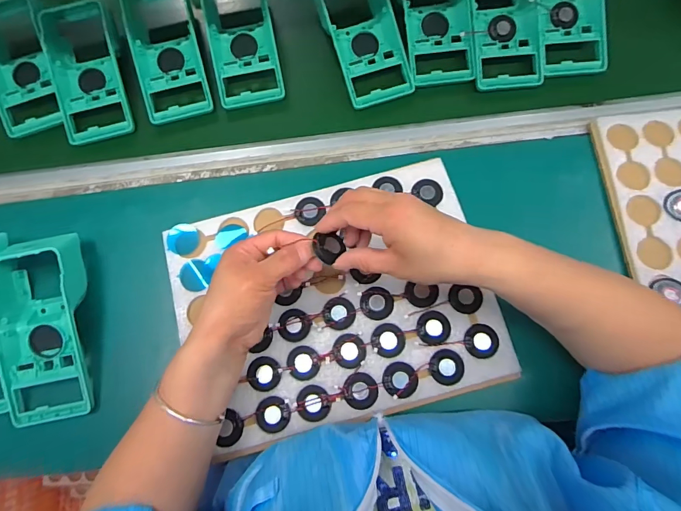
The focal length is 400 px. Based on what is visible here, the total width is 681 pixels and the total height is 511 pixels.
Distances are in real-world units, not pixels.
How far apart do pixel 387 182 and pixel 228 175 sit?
0.189 meters

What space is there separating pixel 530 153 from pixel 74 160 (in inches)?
22.80

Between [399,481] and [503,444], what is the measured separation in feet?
0.279

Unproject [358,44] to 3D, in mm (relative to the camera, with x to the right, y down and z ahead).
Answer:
(22, -268, 511)

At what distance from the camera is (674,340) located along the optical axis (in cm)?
31.0

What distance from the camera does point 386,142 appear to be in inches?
19.05

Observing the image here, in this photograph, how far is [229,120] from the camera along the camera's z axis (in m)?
0.510

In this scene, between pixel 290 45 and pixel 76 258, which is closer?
pixel 76 258

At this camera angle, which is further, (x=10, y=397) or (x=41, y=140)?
(x=41, y=140)

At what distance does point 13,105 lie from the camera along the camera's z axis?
49.9cm

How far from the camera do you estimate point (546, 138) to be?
0.487 meters

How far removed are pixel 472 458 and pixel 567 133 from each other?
1.283ft

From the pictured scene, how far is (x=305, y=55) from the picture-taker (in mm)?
537

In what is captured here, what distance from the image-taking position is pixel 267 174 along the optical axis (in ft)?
1.567

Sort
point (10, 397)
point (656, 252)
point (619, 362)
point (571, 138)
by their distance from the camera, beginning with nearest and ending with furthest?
point (619, 362) < point (10, 397) < point (656, 252) < point (571, 138)

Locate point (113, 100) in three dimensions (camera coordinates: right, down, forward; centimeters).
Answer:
(-28.6, -19.5, 49.6)

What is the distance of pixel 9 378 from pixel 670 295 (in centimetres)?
67.6

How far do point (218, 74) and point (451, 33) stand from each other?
0.981ft

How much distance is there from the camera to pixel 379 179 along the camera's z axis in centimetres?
45.7

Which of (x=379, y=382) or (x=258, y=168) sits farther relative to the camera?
(x=258, y=168)

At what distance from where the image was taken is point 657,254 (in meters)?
0.436

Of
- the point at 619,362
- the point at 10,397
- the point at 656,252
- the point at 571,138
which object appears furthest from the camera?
the point at 571,138

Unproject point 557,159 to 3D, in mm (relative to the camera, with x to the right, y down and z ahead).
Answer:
(253, -112, 480)
